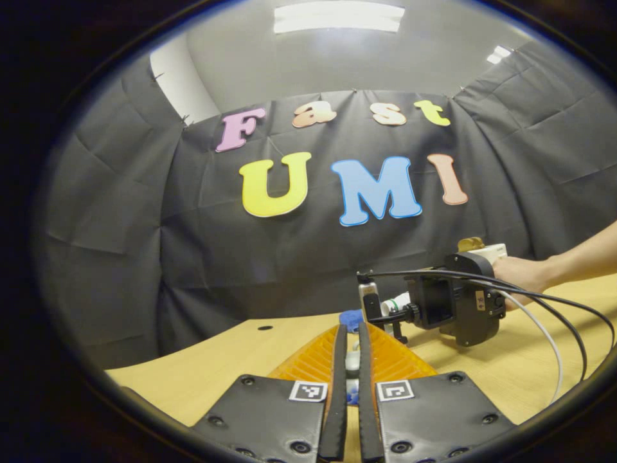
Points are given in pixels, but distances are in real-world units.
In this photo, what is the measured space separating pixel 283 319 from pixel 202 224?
604 mm

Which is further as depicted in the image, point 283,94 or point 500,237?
point 283,94

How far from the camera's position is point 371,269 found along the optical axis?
0.803m

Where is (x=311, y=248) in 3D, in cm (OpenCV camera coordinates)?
(1.1, 7.9, 84.8)

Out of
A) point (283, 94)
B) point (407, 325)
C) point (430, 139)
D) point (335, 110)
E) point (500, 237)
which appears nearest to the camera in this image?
point (407, 325)

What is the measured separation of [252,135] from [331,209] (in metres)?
0.661

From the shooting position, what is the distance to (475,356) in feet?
0.655

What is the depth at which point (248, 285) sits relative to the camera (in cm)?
84.5

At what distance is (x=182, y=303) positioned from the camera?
798 millimetres

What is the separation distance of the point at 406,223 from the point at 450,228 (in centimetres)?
22.3

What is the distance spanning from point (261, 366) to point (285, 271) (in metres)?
0.508

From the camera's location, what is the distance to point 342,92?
1053 millimetres

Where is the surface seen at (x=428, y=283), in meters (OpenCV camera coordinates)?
(0.148, 0.075, 0.221)

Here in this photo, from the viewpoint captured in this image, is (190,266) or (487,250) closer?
(487,250)

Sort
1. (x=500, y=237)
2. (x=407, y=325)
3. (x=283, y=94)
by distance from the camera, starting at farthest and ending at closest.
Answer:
1. (x=283, y=94)
2. (x=500, y=237)
3. (x=407, y=325)

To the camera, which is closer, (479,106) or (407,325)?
(407,325)

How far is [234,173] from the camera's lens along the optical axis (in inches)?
36.81

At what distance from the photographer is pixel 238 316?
847mm

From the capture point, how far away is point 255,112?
104.9 cm

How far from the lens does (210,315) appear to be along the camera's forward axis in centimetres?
81.2

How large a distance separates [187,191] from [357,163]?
2.838 ft

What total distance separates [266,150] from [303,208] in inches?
15.95

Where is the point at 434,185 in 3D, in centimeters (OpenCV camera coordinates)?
(58.4, -25.6, 82.6)
